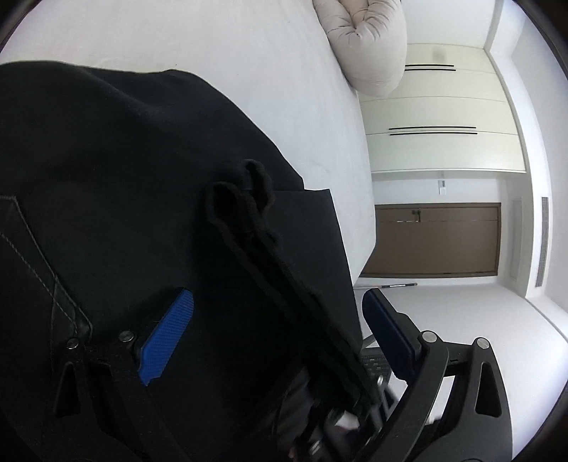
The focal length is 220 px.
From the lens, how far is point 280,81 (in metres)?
0.32

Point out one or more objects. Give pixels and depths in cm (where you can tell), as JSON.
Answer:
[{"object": "white bed", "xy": [277, 71], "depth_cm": 30.7}, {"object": "brown door", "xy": [437, 242], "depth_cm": 225.6}, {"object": "bunched hem strip", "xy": [249, 220]}]

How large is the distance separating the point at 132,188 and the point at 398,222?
2.86m

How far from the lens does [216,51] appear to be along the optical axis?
0.615 feet

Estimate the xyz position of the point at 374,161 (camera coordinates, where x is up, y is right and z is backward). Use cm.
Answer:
(77.1, 110.4, -226.5)

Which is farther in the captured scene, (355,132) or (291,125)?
(355,132)

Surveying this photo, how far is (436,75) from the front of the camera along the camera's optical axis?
1684 mm

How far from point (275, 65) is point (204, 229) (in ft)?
1.07

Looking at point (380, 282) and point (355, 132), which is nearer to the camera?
point (355, 132)

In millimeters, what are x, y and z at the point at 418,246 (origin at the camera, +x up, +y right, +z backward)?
(-223, 1774, -2387)

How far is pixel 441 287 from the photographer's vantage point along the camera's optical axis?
2.24 meters

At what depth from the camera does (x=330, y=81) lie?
2.022 feet

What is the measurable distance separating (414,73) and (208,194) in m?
3.08

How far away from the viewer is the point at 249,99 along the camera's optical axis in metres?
0.25

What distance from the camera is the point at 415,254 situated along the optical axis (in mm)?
2414

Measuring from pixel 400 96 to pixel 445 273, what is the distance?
229.5 cm

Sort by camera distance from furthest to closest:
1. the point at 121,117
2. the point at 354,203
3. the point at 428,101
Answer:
1. the point at 428,101
2. the point at 354,203
3. the point at 121,117

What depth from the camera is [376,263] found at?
2.67 m
